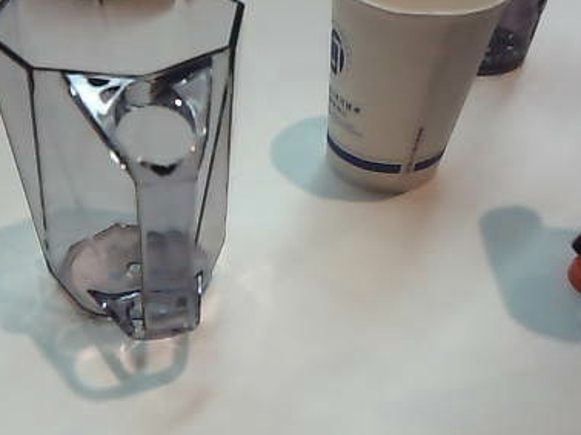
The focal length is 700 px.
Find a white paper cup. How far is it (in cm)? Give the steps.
Position in the image: (391, 129)
Endpoints: (332, 34), (466, 92)
Apparent size = √((466 - 332)² + (92 - 34)²) = 146 px
Actual size ≈ 6.0 cm
Distance = focal length · actual size / apparent size = 700 · 6.0 / 146 = 28.8 cm
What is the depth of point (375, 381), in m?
0.24
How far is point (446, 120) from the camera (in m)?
0.30
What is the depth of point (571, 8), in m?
0.47
